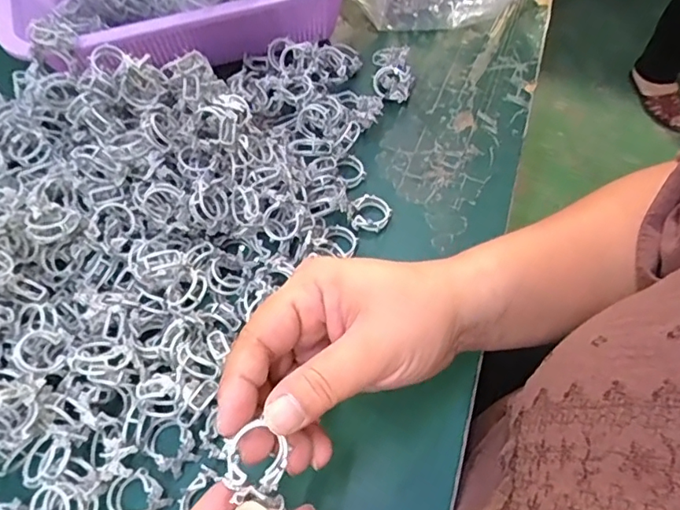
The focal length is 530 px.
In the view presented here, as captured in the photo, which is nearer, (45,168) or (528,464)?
(528,464)

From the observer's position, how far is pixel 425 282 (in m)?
0.237

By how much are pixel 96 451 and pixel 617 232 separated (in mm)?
308

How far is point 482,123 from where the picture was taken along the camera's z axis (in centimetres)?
41.3

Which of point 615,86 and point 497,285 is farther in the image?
point 615,86

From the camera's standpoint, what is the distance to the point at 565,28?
4.845 ft

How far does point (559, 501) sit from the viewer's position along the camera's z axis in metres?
0.193

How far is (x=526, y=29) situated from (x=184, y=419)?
0.412 m

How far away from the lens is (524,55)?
44.4cm

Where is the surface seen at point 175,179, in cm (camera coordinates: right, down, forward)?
(-10.5, -4.9, 34.6)

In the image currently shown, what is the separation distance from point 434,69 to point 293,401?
1.065ft

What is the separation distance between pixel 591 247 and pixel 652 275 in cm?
3.3

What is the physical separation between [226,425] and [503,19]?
0.419 meters

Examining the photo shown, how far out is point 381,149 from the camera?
0.405 m

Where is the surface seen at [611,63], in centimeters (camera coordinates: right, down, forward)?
(76.0, -53.6, 146.9)

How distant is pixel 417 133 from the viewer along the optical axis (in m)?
0.410

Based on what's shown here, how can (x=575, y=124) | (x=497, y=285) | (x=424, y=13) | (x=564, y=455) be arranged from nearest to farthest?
(x=564, y=455), (x=497, y=285), (x=424, y=13), (x=575, y=124)

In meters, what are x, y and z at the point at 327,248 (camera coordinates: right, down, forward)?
(-0.008, -0.004, 0.349)

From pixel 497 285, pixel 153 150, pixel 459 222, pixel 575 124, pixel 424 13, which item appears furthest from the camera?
pixel 575 124

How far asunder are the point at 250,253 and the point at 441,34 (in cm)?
25.5

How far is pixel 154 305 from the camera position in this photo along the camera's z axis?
0.319 meters

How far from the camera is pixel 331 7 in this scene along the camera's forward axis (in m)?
0.424

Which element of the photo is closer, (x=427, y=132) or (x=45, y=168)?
(x=45, y=168)
